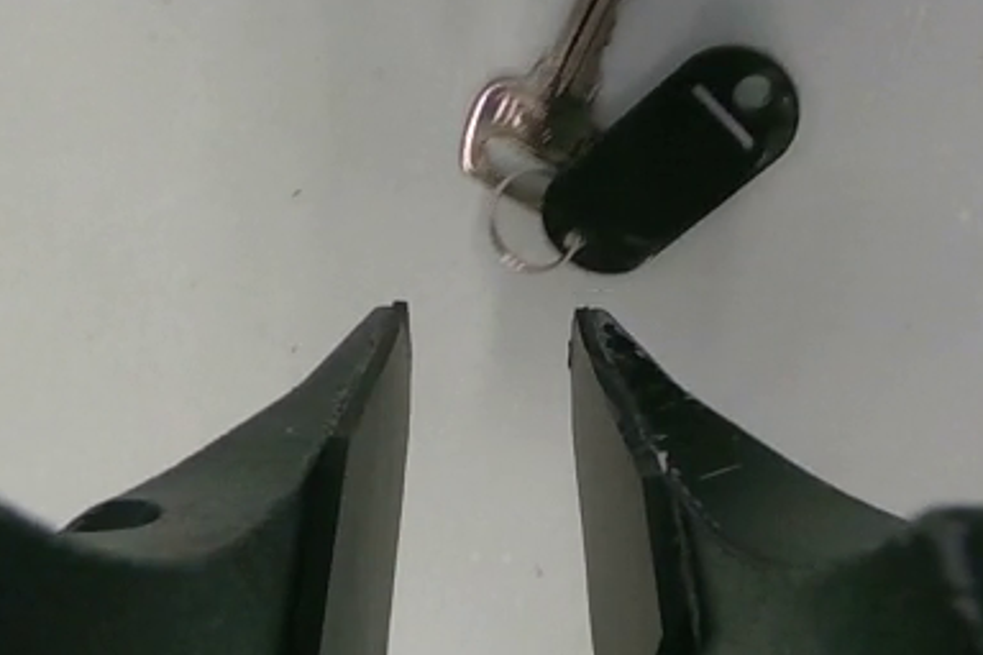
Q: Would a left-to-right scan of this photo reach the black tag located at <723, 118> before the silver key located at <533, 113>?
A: No
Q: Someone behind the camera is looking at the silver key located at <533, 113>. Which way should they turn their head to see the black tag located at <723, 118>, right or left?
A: Right
